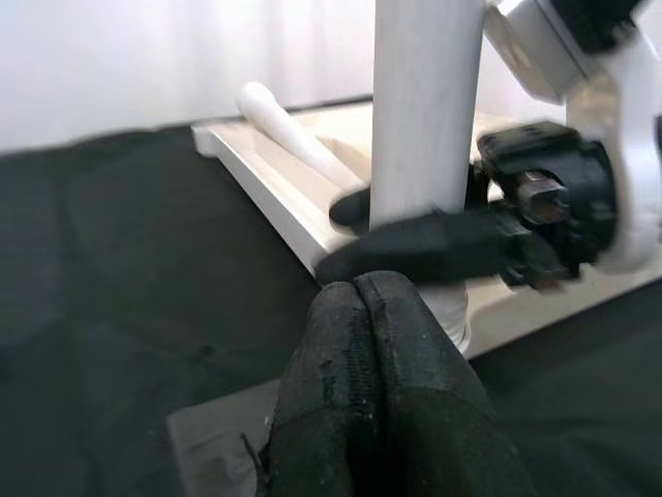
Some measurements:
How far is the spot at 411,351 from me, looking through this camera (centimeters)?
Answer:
Maybe 6.6 cm.
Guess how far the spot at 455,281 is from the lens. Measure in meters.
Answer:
Maybe 0.145 m.
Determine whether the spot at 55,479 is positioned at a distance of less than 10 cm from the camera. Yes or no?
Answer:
No.
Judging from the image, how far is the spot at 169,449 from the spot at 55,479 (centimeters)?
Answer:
Close to 4.7 cm.
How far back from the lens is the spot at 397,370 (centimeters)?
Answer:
Maybe 6.4 cm.
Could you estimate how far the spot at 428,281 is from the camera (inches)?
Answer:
I'd estimate 5.7 in.
